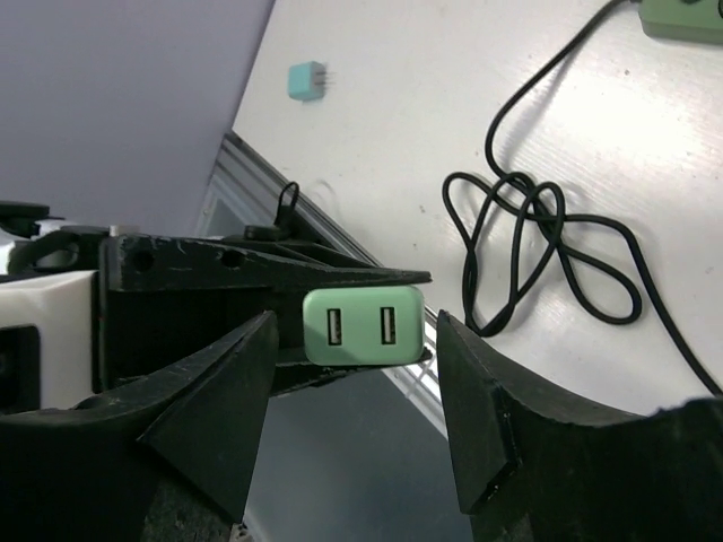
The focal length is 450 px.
(1) In pixel coordinates where y counts downward from the top row, which of the teal cube-shaped plug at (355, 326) or the green power strip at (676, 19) has the smaller y value?
Solution: The green power strip.
(2) From the camera's point of view, which way should the gripper move to reach the green power strip, left or right?
Solution: Right.
(3) Which would survive longer if the image were gradually cropped from the left: the teal cube-shaped plug or the green power strip?
Solution: The green power strip.
(4) Is it true that the teal cube-shaped plug is closer to the camera than the green power strip?
Solution: Yes.
(5) If objects in the photo were listed from top to bottom, which of the teal cube-shaped plug or the green power strip would come earlier?
Solution: The green power strip.
